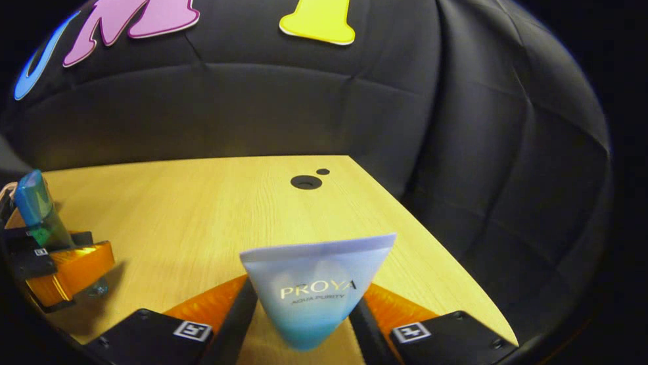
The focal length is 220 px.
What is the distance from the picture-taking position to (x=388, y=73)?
42.9cm

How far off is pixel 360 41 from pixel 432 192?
1.658 ft

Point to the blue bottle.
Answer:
(35,205)

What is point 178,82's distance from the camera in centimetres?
28.4

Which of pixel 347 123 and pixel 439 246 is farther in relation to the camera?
pixel 347 123

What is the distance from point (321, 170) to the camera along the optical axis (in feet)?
1.42

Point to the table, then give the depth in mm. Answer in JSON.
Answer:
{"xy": [219, 208], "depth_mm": 270}

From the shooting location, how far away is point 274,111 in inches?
15.90

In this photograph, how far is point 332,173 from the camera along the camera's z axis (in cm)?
42.5

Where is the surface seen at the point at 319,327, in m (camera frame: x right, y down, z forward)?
(0.001, 0.087, 0.086)

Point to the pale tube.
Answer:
(315,291)

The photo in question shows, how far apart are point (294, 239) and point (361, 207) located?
12.8 centimetres

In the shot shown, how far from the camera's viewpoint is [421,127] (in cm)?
56.3

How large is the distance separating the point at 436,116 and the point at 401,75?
0.18 meters

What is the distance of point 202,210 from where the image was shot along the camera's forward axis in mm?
258

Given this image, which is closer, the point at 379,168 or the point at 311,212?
the point at 311,212

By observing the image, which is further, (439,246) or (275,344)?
(439,246)

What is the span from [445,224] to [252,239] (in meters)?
0.56

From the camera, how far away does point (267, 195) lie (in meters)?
0.32

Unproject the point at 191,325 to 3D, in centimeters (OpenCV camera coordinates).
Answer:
(-5.6, 7.2, 5.7)
